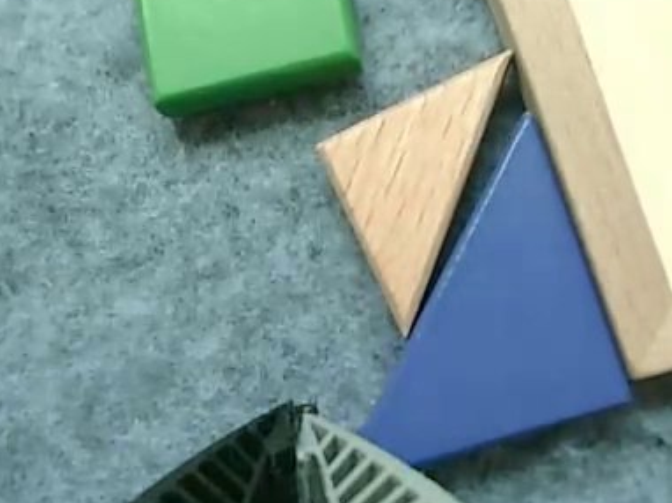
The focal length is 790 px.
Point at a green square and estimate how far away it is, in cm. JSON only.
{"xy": [245, 4], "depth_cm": 12.9}
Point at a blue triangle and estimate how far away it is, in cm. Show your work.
Pixel: (511, 354)
Edges: (443, 275), (626, 369)
Apparent size = √((626 - 443)² + (369 - 275)²) = 206 px
Physical size ≈ 3.0 cm
Depth = focal length · physical size / apparent size = 790 · 3.0 / 206 = 11.5 cm
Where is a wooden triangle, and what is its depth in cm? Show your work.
Pixel: (398, 166)
Edges: (321, 143), (459, 194)
Apparent size = √((459 - 321)² + (194 - 143)²) = 147 px
Physical size ≈ 2.3 cm
Depth = focal length · physical size / apparent size = 790 · 2.3 / 147 = 12.4 cm
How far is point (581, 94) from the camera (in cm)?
12.2
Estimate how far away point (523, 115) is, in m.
0.125
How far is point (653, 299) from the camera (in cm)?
11.9
